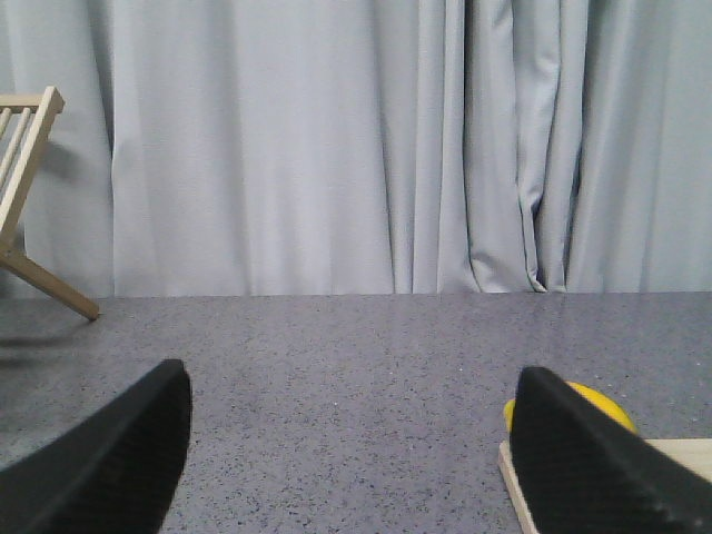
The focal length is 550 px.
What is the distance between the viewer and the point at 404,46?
668 mm

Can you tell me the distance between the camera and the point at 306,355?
1.963ft

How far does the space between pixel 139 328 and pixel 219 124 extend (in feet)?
0.88

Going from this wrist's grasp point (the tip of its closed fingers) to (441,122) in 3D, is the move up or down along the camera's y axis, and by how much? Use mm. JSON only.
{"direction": "up", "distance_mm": 181}

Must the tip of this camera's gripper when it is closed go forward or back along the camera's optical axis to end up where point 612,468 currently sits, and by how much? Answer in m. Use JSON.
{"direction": "back", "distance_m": 0.038}

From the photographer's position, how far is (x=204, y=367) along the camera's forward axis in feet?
1.89

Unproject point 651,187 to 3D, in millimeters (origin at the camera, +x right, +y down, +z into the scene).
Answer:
(394, -77, 740)

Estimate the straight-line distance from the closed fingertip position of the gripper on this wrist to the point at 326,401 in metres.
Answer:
0.42

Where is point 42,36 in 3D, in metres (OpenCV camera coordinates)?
(-0.368, -0.244, 0.649)

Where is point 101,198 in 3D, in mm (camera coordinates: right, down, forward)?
(-328, -59, 711)

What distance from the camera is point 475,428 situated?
0.48 m

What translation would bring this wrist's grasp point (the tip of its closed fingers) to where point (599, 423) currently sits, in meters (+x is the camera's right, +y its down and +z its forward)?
(0.040, -0.004, -0.027)

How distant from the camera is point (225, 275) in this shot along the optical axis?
0.74 metres

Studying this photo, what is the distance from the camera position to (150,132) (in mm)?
680

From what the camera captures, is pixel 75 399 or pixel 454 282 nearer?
pixel 75 399

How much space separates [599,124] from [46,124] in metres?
0.64

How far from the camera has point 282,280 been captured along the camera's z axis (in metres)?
0.76

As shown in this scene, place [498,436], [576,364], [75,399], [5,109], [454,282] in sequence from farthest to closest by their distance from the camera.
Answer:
1. [454,282]
2. [5,109]
3. [576,364]
4. [75,399]
5. [498,436]

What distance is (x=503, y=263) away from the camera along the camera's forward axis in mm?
739

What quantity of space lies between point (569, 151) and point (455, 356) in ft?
0.96

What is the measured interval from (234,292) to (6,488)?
697 mm

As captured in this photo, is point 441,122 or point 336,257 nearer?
point 441,122

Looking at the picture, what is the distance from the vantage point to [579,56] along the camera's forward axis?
0.64 meters

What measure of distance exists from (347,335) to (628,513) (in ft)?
1.88

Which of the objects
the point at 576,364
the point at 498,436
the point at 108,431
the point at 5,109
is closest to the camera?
the point at 108,431

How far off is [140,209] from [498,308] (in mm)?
478

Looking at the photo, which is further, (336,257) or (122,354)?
(336,257)
